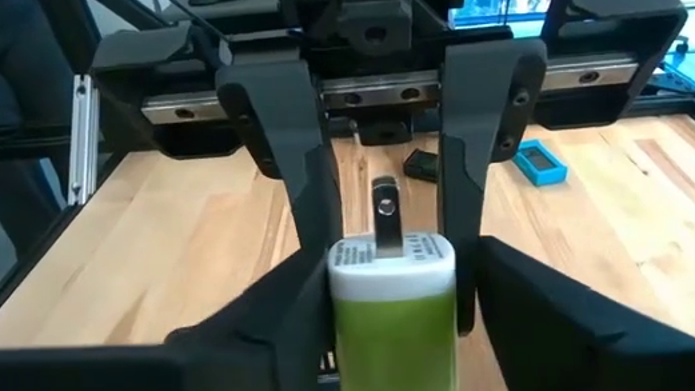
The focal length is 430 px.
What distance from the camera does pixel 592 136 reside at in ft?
1.605

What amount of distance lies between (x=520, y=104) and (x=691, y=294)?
0.293 metres

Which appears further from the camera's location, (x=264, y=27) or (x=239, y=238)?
(x=264, y=27)

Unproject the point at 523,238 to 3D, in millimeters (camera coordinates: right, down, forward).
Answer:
(156, 38, 377)

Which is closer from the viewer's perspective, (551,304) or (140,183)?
(551,304)

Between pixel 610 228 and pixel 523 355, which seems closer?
pixel 523 355

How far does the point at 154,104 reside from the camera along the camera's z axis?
0.491 ft

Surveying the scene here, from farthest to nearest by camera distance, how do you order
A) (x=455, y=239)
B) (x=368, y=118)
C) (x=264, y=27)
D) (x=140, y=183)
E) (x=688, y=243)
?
(x=264, y=27)
(x=140, y=183)
(x=688, y=243)
(x=368, y=118)
(x=455, y=239)

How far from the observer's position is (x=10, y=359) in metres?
0.037

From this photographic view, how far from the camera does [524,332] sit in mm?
78

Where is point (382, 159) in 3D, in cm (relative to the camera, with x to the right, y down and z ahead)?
(4.1, -4.2, 49.6)

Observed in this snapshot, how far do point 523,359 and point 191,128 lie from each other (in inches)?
5.40

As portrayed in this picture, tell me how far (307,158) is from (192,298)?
0.938 ft

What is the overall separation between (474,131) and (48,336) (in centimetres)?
37.5

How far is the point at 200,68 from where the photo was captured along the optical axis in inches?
5.47

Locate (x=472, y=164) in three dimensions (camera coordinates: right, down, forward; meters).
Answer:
(0.032, -0.008, 0.110)

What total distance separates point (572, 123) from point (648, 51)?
0.112 feet

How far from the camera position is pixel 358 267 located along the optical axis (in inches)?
3.38

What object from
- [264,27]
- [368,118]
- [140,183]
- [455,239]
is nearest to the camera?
[455,239]

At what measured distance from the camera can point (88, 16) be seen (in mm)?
473

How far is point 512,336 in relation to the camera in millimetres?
84

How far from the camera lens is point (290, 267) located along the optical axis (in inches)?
3.43

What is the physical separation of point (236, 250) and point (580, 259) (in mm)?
300
